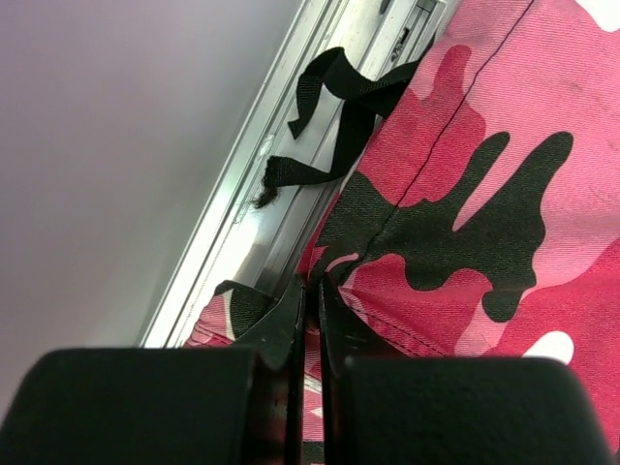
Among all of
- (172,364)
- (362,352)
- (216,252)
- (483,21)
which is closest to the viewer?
(172,364)

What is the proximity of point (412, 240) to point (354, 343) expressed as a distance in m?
0.08

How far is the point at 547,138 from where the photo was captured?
0.15m

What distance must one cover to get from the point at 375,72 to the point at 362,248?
0.08m

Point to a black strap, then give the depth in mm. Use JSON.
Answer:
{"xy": [356, 128], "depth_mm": 164}

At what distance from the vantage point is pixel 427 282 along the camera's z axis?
15.5 cm

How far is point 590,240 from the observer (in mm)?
155

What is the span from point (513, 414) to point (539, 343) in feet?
0.51

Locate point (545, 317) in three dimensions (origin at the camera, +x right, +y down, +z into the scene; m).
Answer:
(0.098, 0.035, 0.160)

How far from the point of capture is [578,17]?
5.71 inches

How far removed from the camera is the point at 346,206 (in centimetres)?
14.8

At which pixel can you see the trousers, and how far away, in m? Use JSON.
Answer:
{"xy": [465, 194], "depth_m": 0.152}

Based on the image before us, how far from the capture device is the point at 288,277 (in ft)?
0.59

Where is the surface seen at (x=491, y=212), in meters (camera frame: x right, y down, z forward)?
(0.071, -0.009, 0.153)

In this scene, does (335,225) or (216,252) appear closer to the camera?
(335,225)

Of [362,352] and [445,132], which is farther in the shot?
[445,132]

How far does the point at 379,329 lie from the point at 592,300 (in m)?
0.09

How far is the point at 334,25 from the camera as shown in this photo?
0.553 feet

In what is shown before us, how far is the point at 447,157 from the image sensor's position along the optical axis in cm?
14.9
